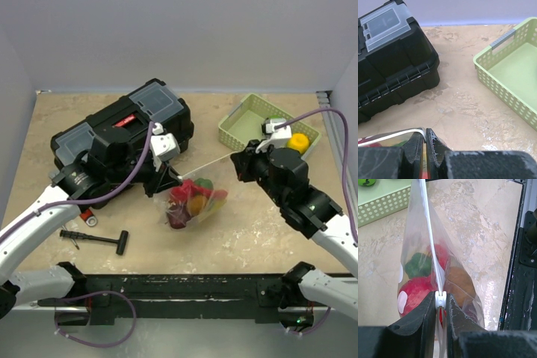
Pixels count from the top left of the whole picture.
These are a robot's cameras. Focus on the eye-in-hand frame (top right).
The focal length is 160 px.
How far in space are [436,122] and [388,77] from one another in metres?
0.176

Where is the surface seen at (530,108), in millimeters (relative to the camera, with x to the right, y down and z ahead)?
(159, 37, 332)

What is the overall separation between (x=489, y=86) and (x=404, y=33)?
25.4 centimetres

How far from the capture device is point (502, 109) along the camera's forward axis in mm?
427

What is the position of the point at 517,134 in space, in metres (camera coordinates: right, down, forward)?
(0.158, 0.104, 0.391)

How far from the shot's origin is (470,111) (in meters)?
0.438

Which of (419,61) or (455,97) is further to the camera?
(455,97)

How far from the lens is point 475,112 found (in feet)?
1.426

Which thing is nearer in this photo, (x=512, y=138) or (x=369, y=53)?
(x=369, y=53)

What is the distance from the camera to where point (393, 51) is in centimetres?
33.2

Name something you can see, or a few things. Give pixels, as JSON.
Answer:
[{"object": "zipper strip", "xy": [383, 138]}]

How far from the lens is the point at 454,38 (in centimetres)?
58.9

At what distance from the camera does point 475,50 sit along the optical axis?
54.2 centimetres

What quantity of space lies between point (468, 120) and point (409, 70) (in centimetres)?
19.6

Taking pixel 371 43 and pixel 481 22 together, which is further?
pixel 481 22

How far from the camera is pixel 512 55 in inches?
19.78

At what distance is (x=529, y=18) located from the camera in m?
0.452

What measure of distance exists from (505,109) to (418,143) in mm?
368
